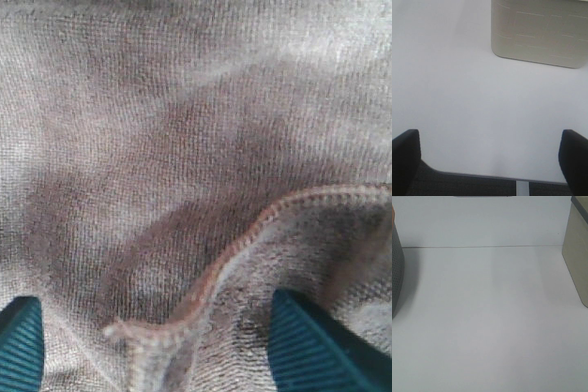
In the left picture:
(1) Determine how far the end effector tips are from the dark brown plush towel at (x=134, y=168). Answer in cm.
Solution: Distance is 4.9 centimeters.
